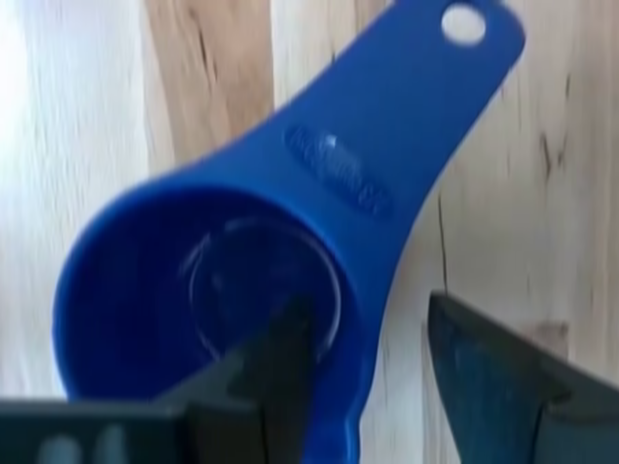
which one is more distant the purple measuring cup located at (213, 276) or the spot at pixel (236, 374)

The purple measuring cup located at (213, 276)

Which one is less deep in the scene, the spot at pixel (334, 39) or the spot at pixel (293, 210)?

The spot at pixel (293, 210)

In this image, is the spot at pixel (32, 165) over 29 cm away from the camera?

No

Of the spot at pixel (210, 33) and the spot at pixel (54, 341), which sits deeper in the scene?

The spot at pixel (210, 33)

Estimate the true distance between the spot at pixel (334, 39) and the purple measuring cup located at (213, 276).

Approx. 8.2 cm

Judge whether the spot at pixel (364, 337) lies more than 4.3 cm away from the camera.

Yes

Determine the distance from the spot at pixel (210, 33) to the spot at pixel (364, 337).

Approx. 10.7 cm

